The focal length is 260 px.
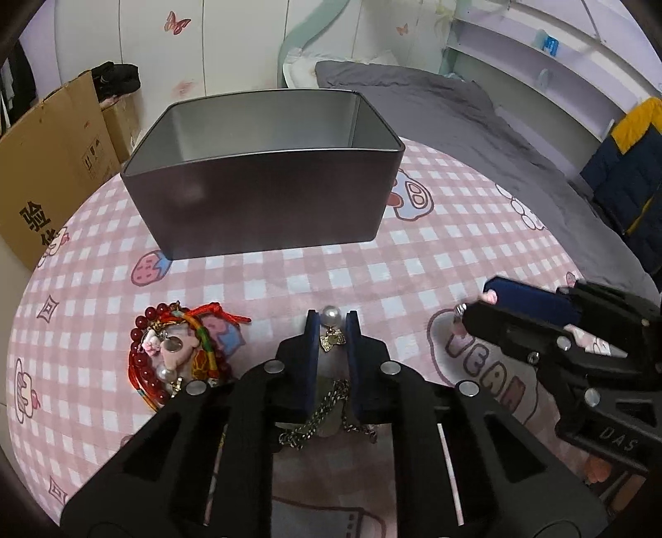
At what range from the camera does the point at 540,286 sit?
16.0cm

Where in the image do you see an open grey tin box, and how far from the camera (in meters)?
[265, 195], 0.117 meters

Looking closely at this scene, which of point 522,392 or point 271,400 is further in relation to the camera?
point 522,392

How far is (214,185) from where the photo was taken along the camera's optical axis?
0.347 feet

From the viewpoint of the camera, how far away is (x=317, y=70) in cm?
93.8

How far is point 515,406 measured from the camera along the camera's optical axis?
0.10m

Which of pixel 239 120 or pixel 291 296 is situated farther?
pixel 239 120

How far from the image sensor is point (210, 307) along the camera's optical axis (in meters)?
0.12

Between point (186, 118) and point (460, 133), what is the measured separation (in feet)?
3.05

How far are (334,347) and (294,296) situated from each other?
0.116 ft

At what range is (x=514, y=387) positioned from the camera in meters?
0.11

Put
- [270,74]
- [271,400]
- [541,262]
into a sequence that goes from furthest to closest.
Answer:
[270,74], [541,262], [271,400]

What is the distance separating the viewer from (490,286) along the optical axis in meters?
0.12

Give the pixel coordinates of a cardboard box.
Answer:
(54, 166)

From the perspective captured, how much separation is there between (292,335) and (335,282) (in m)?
0.04

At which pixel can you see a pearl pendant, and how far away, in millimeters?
[330,313], 129 millimeters

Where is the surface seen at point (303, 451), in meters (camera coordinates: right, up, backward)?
(-0.013, -0.088, -0.089)

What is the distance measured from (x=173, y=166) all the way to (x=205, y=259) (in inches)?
2.65

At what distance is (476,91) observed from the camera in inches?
44.68

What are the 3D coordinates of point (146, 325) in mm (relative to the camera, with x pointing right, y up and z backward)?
(-100, -38, -108)
